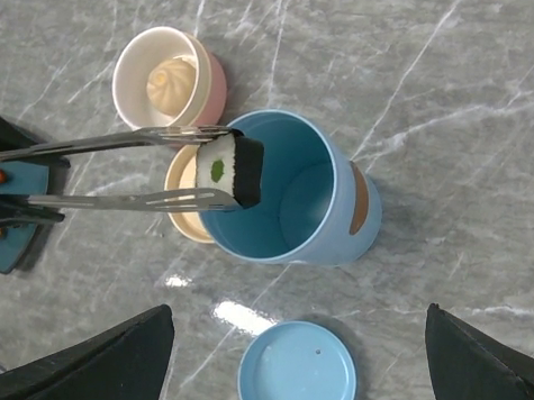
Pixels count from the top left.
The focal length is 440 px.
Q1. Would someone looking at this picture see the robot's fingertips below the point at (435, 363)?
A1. no

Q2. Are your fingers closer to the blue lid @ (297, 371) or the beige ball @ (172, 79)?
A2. blue lid

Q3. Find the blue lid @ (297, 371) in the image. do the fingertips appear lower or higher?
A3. higher

